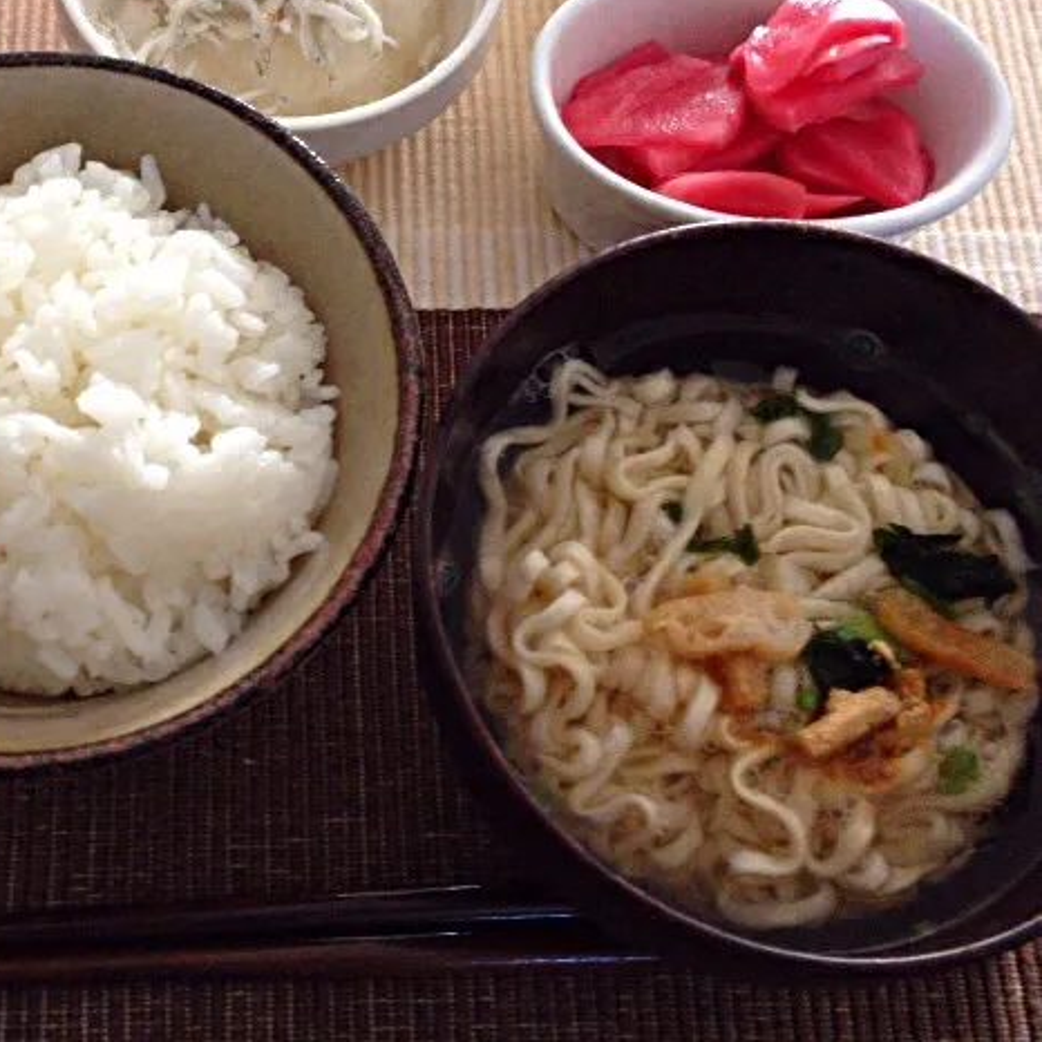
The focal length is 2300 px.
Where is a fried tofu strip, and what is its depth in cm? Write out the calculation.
Location: (732, 624)
Opposite edges: (645, 624), (808, 624)
Size in pixels = 808 − 645 = 163 px
Real size ≈ 2.8 cm
Distance from the camera = focal length × real size / size in pixels = 2300 × 2.8 / 163 = 39.5 cm
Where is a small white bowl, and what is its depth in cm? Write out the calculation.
Location: (718, 25)
Opposite edges: (531, 74), (1009, 97)
Size in pixels = √((1009 − 531)² + (97 − 74)²) = 479 px
Real size ≈ 9.8 cm
Distance from the camera = focal length × real size / size in pixels = 2300 × 9.8 / 479 = 47.1 cm
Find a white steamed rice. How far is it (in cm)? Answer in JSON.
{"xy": [34, 428], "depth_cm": 37.7}
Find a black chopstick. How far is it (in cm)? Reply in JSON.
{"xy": [150, 926], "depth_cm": 38.4}
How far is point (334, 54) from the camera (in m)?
0.470
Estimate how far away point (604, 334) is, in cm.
42.5
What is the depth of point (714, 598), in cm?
40.3
